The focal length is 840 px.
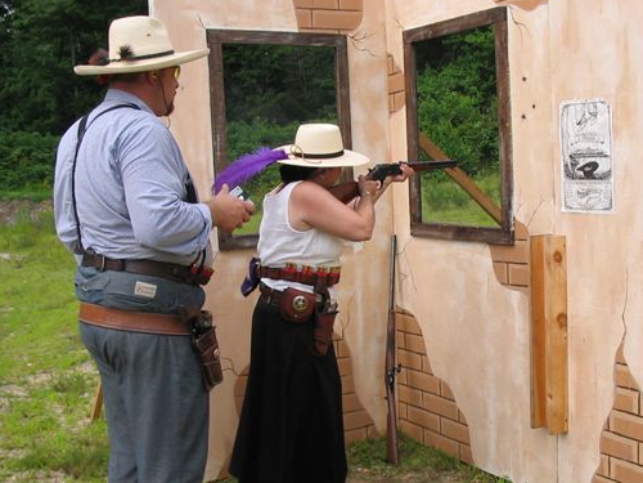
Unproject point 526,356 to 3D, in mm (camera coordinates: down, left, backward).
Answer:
(506, -907, -3705)

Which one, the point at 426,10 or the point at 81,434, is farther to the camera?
the point at 81,434

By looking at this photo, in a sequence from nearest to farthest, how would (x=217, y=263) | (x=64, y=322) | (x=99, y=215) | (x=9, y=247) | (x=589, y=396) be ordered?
1. (x=99, y=215)
2. (x=589, y=396)
3. (x=217, y=263)
4. (x=64, y=322)
5. (x=9, y=247)

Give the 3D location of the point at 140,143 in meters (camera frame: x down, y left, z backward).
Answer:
(-0.29, 0.53, -2.47)

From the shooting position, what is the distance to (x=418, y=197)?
4.34m

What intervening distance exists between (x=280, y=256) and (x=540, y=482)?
155 cm

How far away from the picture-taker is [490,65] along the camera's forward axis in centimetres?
598

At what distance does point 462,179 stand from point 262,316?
1253 mm

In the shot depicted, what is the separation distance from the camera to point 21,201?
1719cm

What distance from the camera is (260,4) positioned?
4.08 m

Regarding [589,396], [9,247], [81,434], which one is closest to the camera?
[589,396]

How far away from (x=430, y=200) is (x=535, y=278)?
108 cm

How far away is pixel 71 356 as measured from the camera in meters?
6.78

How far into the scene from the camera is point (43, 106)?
24.8 metres

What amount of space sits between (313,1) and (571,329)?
2.05 m

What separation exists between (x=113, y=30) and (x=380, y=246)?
2.16 meters

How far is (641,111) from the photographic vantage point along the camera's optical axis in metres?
3.10

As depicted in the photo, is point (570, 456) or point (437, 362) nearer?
point (570, 456)

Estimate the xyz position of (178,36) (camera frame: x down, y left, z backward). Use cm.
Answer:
(-94, 66, -384)

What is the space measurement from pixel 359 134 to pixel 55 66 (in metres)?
22.3

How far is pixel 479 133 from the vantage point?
666 centimetres

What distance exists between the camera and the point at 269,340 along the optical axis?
3522 mm
